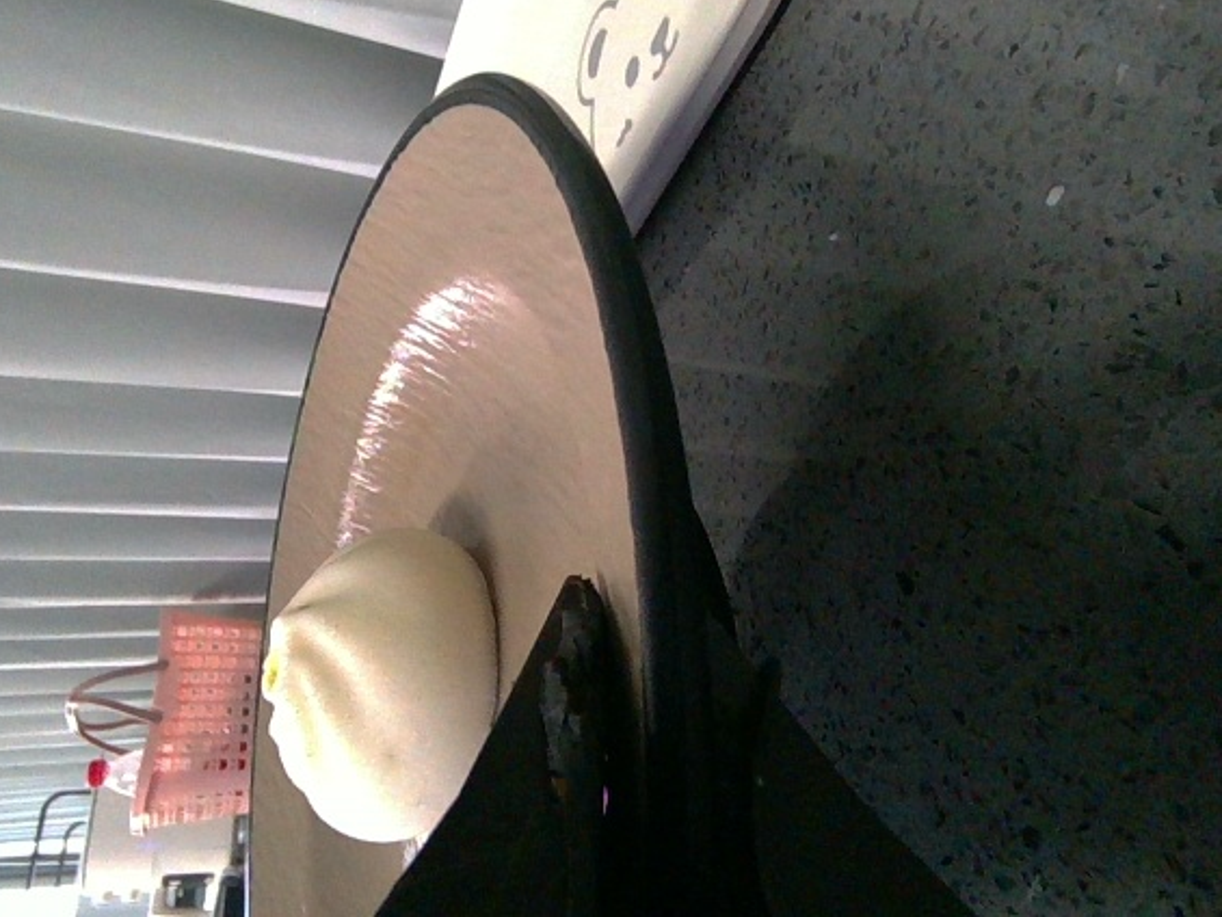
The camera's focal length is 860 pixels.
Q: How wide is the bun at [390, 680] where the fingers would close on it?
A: 4.4 cm.
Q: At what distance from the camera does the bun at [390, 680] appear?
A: 15.1 cm.
